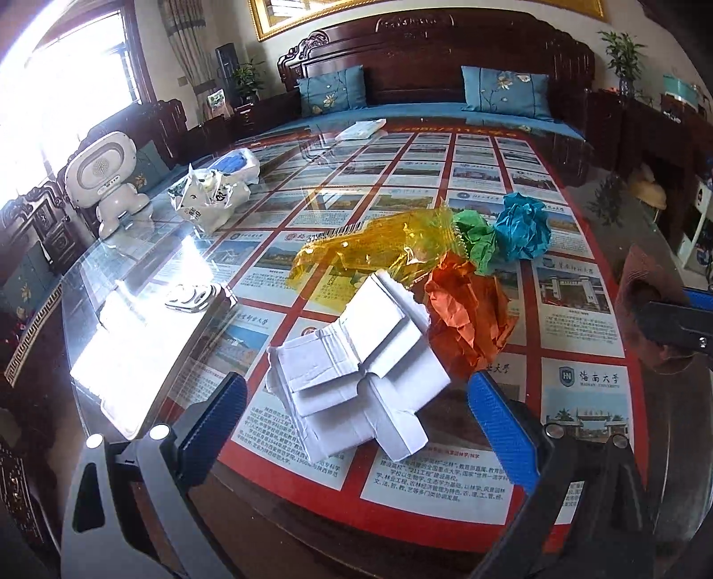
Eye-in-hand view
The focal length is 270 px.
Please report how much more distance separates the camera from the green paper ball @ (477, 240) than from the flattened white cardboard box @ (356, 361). 3.6cm
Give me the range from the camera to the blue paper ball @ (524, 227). 17.2cm
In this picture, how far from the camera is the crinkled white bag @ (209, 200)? 32.1cm
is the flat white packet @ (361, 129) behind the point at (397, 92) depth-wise no
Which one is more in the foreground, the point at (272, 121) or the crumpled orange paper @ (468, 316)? the crumpled orange paper @ (468, 316)
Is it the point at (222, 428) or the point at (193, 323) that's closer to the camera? the point at (222, 428)
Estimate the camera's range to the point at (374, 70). 130.7cm
